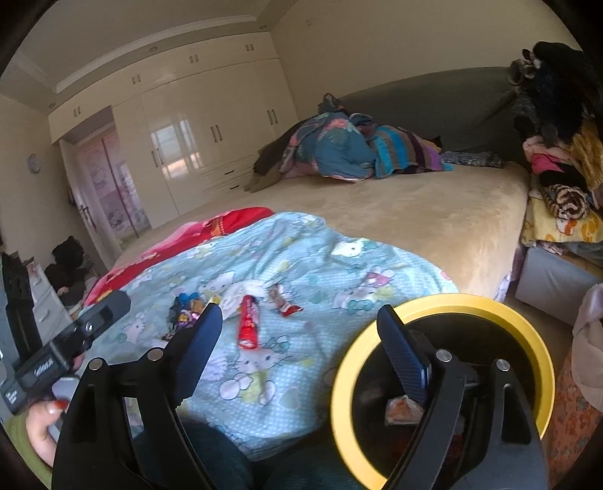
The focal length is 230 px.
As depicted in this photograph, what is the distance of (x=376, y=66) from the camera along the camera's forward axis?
1531 mm

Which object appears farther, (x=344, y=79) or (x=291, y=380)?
(x=344, y=79)

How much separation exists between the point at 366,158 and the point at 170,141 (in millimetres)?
2411

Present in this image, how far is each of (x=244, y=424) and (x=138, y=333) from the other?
1.162 feet

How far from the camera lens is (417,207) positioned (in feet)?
2.14

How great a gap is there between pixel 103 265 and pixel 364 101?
3344 mm

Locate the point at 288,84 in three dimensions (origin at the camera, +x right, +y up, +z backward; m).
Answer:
(-0.165, 2.342, -2.736)

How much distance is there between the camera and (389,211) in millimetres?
688

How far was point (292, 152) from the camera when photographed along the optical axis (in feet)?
5.01

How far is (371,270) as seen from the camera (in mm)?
398

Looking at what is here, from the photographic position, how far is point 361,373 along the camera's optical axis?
22.9cm

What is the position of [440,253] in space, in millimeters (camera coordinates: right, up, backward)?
(297, -14, -424)

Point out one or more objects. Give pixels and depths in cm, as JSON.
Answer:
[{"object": "grey headboard", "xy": [433, 102], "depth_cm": 114.5}, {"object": "wide bed", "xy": [415, 211], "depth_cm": 63.0}]

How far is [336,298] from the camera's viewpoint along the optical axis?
0.36 meters

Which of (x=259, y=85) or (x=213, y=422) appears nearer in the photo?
(x=213, y=422)

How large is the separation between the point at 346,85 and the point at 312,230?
7.130 ft

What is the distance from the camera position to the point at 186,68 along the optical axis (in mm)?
2028

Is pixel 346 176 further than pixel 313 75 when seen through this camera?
No
